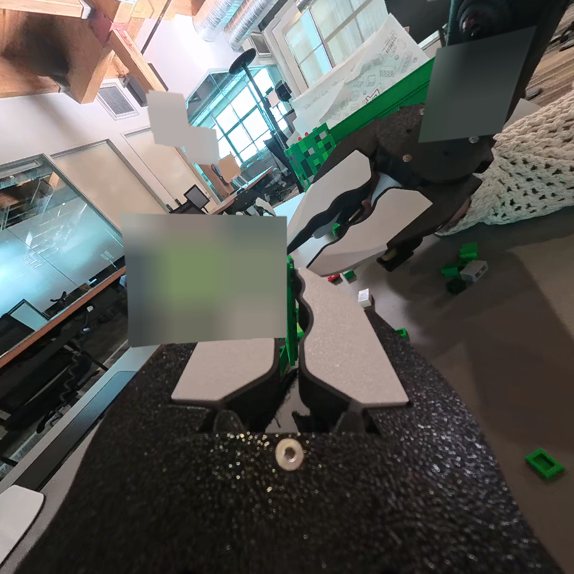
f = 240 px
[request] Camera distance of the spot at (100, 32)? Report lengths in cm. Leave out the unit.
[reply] 276.3
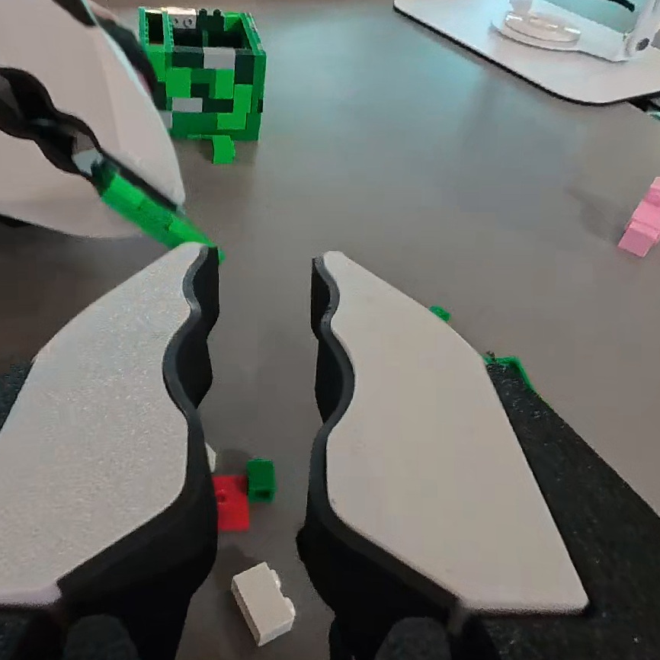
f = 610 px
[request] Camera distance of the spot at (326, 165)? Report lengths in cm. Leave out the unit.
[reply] 33.4
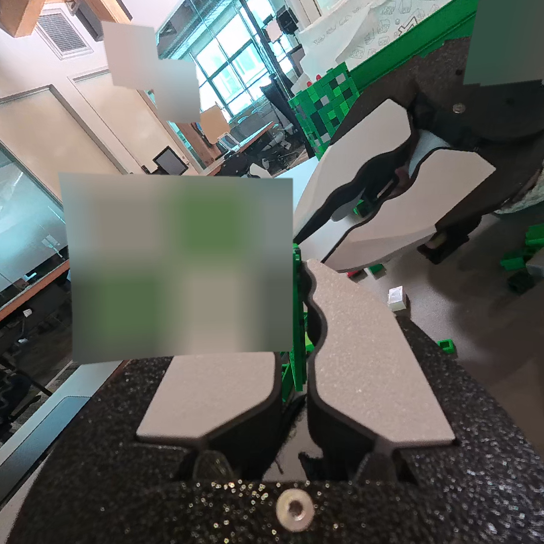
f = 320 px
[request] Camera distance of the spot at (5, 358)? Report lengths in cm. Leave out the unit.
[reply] 153.1
